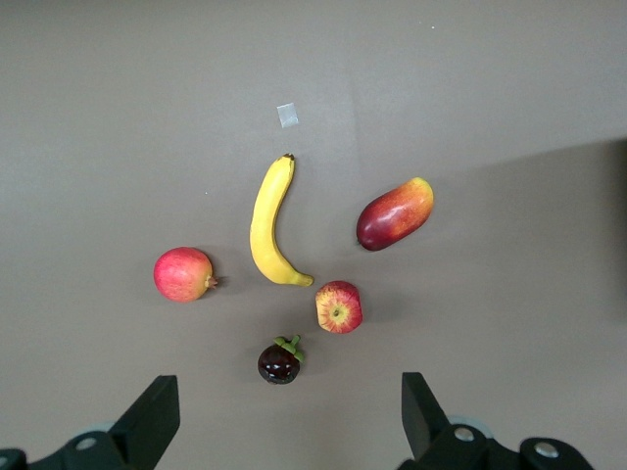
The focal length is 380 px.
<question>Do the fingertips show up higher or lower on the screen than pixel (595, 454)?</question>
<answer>higher</answer>
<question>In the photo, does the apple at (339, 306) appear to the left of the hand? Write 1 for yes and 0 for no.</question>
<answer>0</answer>
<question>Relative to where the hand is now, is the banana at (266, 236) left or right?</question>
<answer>left</answer>
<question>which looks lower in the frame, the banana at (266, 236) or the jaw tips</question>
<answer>the jaw tips</answer>
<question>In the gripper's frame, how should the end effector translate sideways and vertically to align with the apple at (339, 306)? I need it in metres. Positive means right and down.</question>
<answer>(0.04, 0.06)</answer>
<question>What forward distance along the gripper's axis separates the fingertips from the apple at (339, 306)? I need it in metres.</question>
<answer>0.34</answer>
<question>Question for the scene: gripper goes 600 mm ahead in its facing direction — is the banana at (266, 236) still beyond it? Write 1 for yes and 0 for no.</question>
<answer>0</answer>
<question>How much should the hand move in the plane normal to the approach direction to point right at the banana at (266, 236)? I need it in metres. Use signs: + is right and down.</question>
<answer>(-0.06, -0.03)</answer>
